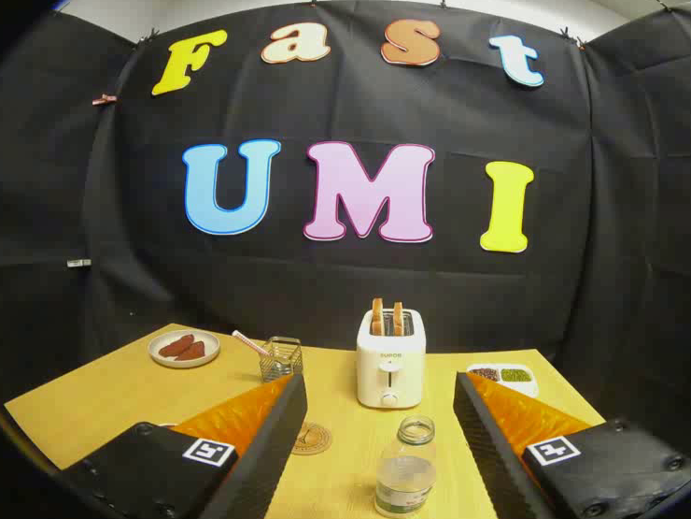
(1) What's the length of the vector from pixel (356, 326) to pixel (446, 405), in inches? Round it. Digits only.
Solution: 16
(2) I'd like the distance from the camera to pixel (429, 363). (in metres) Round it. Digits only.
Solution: 0.70
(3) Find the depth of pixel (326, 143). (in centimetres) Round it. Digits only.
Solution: 80
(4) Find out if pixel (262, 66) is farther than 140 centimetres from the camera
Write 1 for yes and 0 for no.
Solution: 0
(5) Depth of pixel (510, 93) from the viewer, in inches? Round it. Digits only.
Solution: 29
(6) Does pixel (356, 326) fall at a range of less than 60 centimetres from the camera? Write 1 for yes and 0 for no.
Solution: 0
